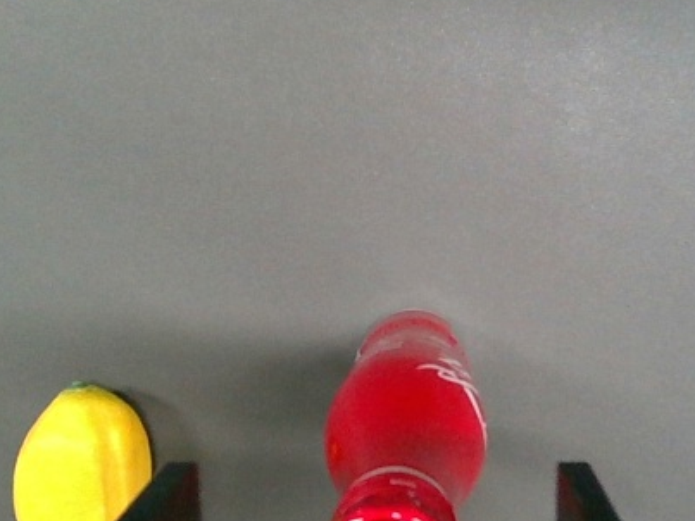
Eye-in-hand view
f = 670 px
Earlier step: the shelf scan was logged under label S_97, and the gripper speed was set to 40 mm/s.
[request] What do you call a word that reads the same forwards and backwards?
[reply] A word that reads the same both ways is called a palindrome.
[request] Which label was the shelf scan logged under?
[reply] The shelf scan was logged under label S_97.
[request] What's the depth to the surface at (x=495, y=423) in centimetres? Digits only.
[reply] 30.6
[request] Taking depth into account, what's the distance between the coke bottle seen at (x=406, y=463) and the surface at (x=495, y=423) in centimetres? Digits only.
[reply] 16.9
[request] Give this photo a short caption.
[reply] Red bottle and yellow fruit on grey
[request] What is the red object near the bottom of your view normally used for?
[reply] Holding a drink
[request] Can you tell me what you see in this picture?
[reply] A red bottle with white lettering lies on a plain grey surface, with a yellow fruit-like object to its left and dark gripper tips at the bottom edge.
